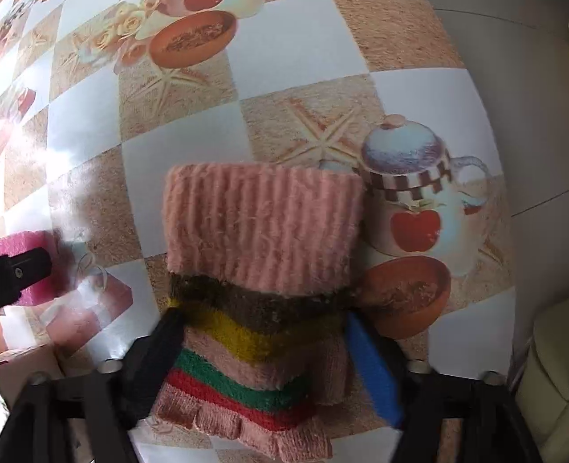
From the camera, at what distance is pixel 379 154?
12.7 centimetres

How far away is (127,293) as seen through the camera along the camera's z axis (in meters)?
0.137

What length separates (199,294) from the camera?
0.374ft

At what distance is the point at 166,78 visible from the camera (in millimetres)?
129

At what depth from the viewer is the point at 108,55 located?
0.129 metres

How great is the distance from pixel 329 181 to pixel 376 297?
0.067 metres

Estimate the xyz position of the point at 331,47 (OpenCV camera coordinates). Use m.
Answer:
(0.027, -0.099, 0.124)

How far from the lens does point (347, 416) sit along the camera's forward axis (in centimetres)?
13.4

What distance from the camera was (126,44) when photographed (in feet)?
0.419

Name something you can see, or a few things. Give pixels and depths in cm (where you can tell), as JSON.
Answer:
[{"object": "sponge", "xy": [17, 247]}, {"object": "cream cushioned seat", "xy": [565, 362]}, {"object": "striped knit glove", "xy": [262, 247], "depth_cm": 10.9}]

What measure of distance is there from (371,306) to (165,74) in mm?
170

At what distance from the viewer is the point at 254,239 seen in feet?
0.356

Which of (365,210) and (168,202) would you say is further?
(365,210)

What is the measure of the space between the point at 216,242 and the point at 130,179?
7.0cm

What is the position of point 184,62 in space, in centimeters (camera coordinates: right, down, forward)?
(-5.5, -9.7, 12.7)

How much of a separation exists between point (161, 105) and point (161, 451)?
0.238 m
